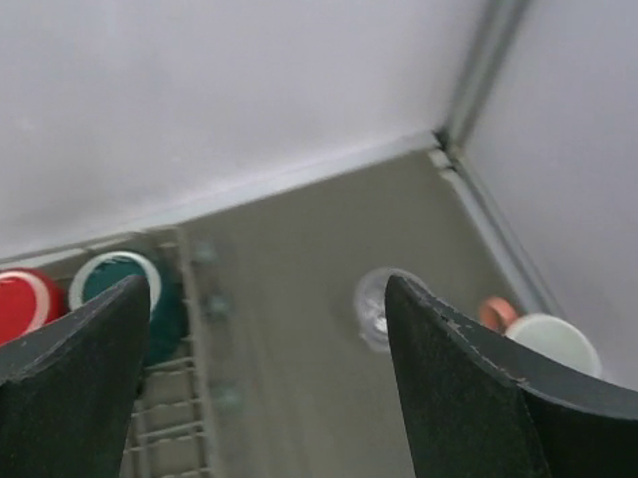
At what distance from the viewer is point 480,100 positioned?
57.6 cm

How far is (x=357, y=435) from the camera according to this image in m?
0.474

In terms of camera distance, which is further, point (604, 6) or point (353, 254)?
point (353, 254)

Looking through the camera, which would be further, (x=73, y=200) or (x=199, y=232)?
(x=199, y=232)

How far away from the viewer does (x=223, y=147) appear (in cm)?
52.5

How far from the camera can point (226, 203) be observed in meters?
0.575

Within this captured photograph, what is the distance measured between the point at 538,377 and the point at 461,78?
53.4 cm

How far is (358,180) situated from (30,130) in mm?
336

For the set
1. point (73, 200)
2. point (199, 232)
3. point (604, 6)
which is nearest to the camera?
point (604, 6)

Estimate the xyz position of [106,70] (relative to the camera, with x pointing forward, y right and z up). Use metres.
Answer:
(0.390, -0.164, 0.130)

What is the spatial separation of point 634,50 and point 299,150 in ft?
1.030

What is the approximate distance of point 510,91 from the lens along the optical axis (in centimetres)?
52.8

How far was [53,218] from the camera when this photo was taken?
517 mm

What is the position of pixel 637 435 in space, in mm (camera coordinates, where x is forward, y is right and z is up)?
(50, 28, -18)

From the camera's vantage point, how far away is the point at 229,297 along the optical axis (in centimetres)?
52.7

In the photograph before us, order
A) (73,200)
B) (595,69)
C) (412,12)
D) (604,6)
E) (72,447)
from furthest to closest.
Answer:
(73,200)
(412,12)
(595,69)
(604,6)
(72,447)

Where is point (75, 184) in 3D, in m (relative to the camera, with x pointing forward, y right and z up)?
(0.488, -0.233, 0.052)

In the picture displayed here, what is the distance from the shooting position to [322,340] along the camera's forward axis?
51.1cm

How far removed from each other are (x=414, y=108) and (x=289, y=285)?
0.238m

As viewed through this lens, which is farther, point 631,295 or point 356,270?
point 356,270

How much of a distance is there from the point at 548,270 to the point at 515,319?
14.1cm

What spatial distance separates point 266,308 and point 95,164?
214 millimetres

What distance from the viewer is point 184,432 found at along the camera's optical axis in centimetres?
46.6
